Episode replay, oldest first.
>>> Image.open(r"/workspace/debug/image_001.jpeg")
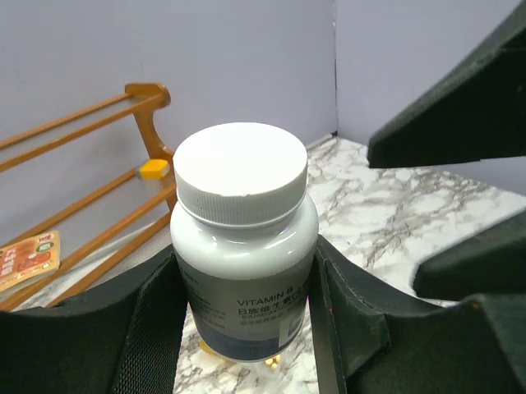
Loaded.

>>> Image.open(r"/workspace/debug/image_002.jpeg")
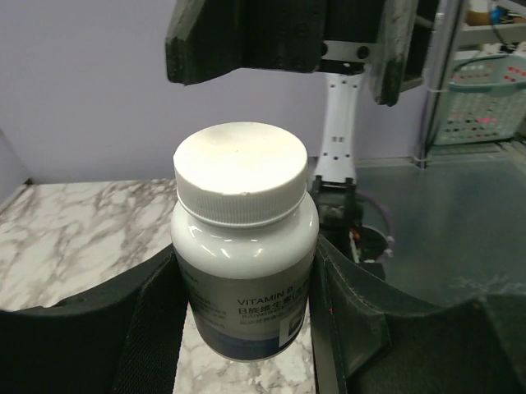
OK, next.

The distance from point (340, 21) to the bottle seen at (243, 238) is 12.7 centimetres.
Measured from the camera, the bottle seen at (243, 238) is 9.1 centimetres away.
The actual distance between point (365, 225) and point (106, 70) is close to 65.0 centimetres.
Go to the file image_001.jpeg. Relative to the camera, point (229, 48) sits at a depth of 70.0 centimetres.
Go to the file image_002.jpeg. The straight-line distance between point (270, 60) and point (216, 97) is 61.0 centimetres.
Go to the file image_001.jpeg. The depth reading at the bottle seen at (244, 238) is 9.1 centimetres.
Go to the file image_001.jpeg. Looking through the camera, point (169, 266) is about 10.6 centimetres away.
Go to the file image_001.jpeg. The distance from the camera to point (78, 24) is 51.7 centimetres.
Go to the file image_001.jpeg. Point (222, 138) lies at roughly 10.0 centimetres from the camera.
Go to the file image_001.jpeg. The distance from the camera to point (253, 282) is 9.4 centimetres.
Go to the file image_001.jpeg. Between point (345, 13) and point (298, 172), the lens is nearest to point (298, 172).
